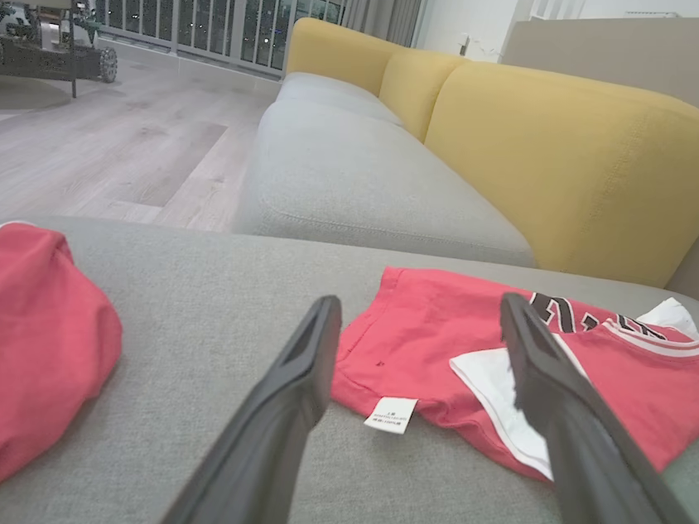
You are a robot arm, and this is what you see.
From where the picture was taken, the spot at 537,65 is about 5.0ft away.
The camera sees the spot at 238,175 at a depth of 5.7ft.
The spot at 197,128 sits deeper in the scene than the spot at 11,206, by 3.5ft.
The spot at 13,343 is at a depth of 0.7ft.
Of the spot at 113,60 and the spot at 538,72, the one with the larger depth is the spot at 113,60.
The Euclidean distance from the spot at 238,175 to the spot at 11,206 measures 2.4ft.
